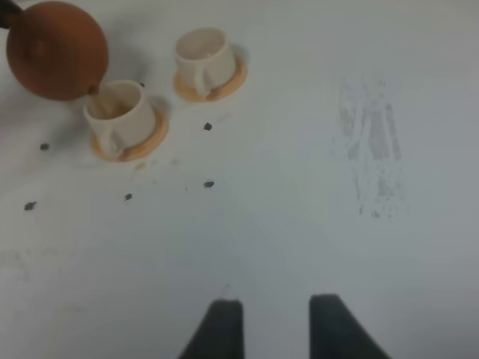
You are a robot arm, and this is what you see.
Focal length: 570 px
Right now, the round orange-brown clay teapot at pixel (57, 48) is 0.40 metres from the gripper tips.
